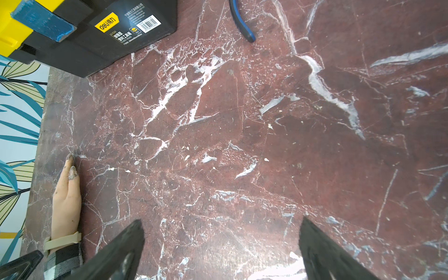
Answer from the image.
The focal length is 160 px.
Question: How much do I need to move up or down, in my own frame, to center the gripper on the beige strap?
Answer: In the wrist view, the vertical jog that puts the tool tip in line with the beige strap is 0.225 metres down.

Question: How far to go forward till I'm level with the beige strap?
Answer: The forward distance from the fingertips along the gripper's pointing direction to the beige strap is 0.132 metres.

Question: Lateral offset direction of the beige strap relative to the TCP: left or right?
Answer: To grasp the beige strap, the jaws have to slide left.

